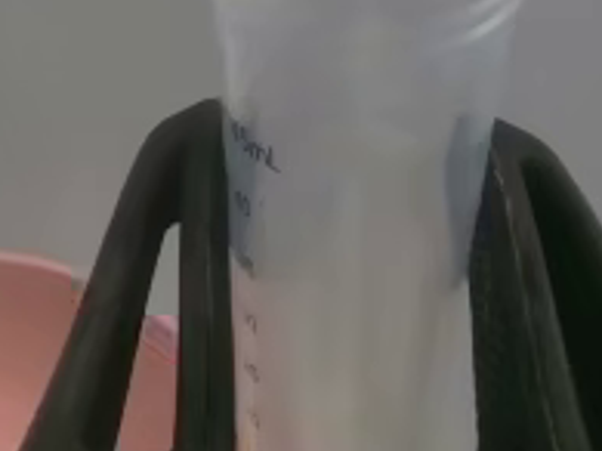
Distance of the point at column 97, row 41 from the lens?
295 millimeters

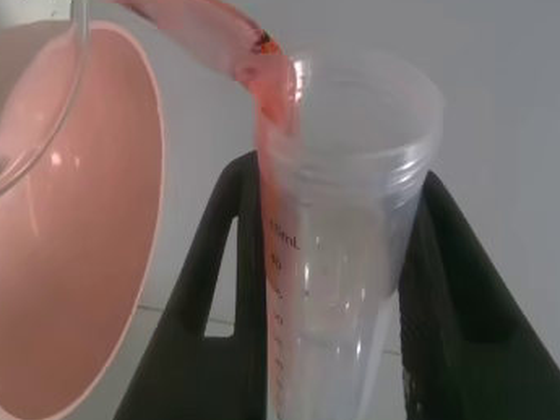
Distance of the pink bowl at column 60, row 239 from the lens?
253 millimeters

